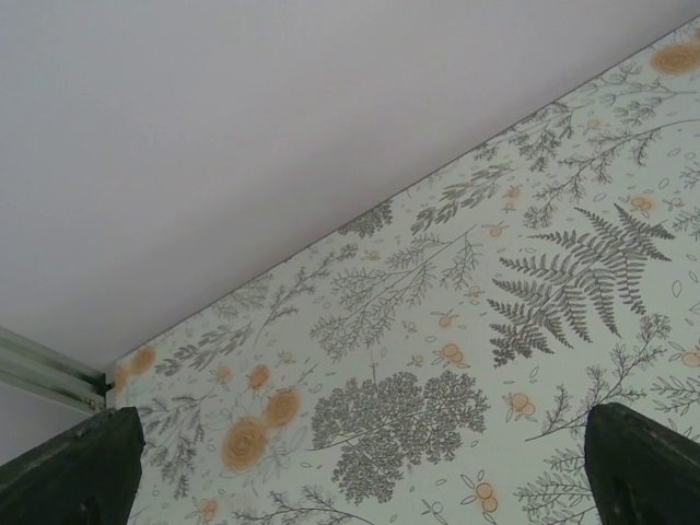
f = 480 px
Prompt: What distance separates point column 581, row 164 from the camera (cm)? Tell me briefly.
Response: About 39.1 cm from the camera.

Prompt: Find the distance between point column 498, row 448 and the camera. I need it in cm. Tell me briefly.
Response: It's about 30.0 cm away.

Prompt: Distance of point column 384, row 432 from the lens (cm)? Tell me briefly.
Response: Maybe 33.4 cm.

